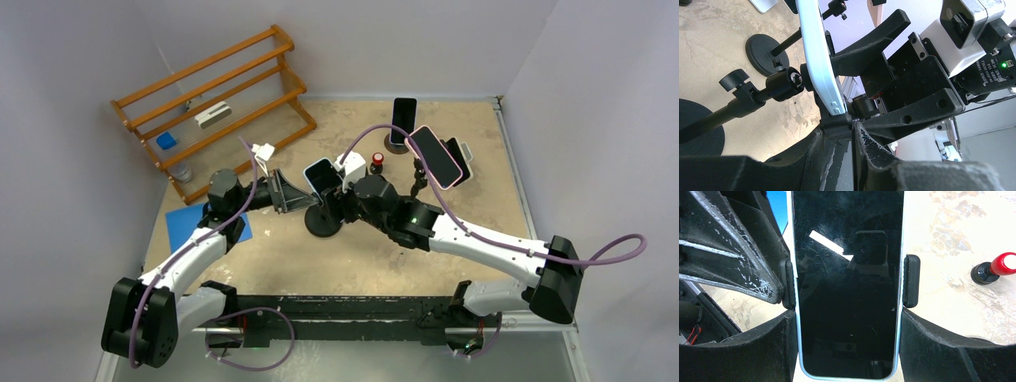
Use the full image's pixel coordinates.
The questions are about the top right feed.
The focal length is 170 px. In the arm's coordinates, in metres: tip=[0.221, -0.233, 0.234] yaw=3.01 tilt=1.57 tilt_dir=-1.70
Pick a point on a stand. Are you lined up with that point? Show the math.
Stand: pixel (783, 83)
Where the gripper would land if lowered vertically: (710, 174)
Offset right in the image ≈ -0.050 m, after correcting for the viewing angle (in raw pixels, the point is right of the landing spot)
Offset up in the image ≈ 0.026 m
Image right, in the arm's axes = (cos(yaw), sin(yaw)) = (cos(3.01), sin(3.01)) = (-0.991, 0.131)
Image up, in the arm's axes = (-sin(yaw), cos(yaw)) = (-0.131, -0.991)
Move = offset right × image right + offset up × image up = -0.050 × (-0.991, 0.131) + 0.026 × (-0.131, -0.991) = (0.046, -0.032) m
Target = tip + move = (0.221, -0.233) + (0.046, -0.032) = (0.267, -0.265) m
Distance to move = √(0.046² + (-0.032)²) = 0.056 m
Lined up (within 0.02 m)? 0.056 ≥ 0.02, so no
